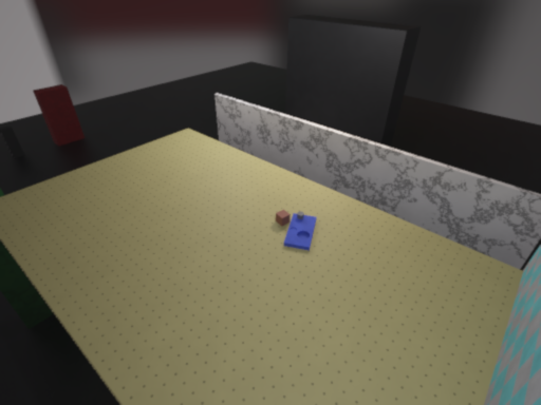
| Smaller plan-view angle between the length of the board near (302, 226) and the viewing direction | 14 deg |
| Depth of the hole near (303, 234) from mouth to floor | 0.011 m |
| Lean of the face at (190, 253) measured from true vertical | 90 deg |
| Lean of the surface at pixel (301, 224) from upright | 89 deg |
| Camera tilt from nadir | 54 deg |
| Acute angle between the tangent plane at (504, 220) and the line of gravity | 0 deg |
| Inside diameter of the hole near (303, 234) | 0.041 m |
